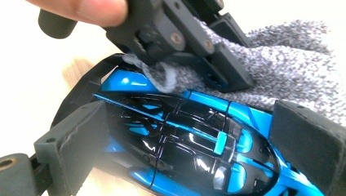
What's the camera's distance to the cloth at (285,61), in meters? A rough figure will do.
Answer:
0.10 meters.
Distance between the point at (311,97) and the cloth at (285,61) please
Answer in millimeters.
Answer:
24 millimeters
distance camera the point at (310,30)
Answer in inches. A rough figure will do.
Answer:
Roughly 5 inches.
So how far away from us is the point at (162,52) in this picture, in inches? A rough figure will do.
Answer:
That's 3 inches.
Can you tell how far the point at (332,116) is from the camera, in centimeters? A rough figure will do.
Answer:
About 9 centimeters from the camera.
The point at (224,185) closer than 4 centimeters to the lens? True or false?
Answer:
false
